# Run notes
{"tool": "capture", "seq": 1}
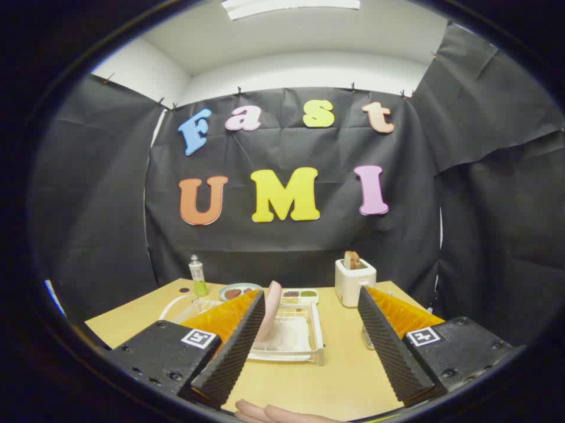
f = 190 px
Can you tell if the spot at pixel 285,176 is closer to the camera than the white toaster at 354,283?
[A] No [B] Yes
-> [A] No
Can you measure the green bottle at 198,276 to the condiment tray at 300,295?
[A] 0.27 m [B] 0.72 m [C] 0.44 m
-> [C] 0.44 m
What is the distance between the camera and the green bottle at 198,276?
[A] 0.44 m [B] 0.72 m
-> [B] 0.72 m
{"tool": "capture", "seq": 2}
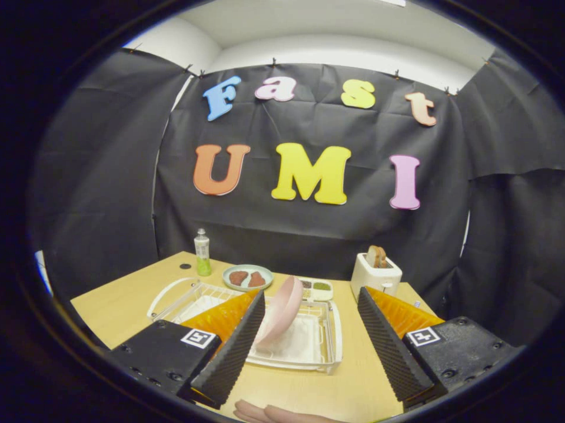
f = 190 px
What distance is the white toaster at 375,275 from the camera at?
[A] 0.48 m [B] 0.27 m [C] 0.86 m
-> [A] 0.48 m
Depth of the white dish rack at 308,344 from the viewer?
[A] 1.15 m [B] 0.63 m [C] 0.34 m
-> [C] 0.34 m
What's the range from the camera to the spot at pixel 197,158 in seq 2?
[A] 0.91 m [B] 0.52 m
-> [A] 0.91 m
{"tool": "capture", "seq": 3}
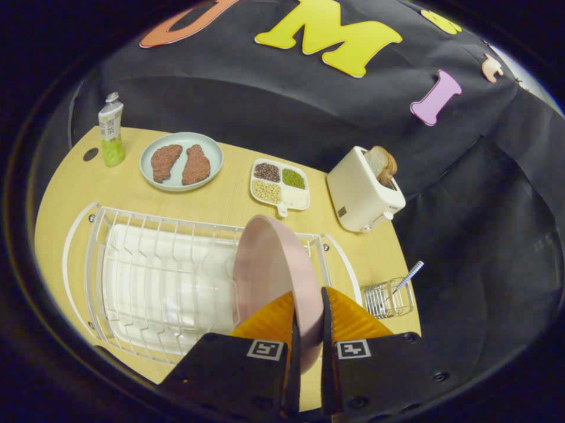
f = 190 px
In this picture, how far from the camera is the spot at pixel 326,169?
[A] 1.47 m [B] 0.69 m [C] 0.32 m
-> [B] 0.69 m
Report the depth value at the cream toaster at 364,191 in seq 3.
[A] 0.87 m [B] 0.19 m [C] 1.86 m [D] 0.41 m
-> [D] 0.41 m
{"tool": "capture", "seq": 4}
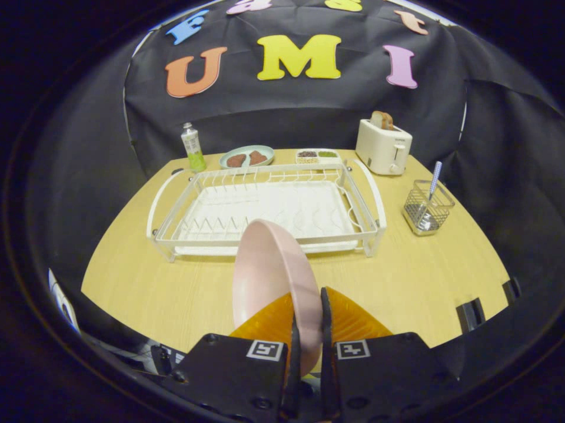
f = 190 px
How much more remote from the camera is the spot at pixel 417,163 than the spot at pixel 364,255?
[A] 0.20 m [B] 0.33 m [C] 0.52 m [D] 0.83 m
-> [B] 0.33 m
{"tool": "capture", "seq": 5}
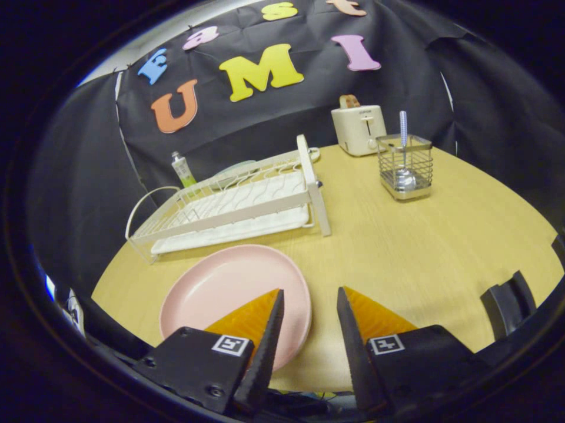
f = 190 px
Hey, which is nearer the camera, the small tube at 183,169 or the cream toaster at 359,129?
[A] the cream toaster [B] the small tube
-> [A] the cream toaster
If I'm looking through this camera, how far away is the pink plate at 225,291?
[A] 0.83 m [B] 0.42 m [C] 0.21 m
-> [C] 0.21 m
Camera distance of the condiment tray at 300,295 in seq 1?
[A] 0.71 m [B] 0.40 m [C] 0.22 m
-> [A] 0.71 m
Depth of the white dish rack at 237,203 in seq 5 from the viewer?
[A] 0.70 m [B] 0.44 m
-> [B] 0.44 m
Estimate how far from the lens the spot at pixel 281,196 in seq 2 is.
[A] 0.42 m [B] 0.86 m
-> [B] 0.86 m
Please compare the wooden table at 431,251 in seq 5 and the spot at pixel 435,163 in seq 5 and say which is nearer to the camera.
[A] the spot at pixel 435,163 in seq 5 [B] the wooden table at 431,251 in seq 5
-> [B] the wooden table at 431,251 in seq 5
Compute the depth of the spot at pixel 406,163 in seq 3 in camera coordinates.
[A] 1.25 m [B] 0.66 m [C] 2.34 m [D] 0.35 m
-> [B] 0.66 m
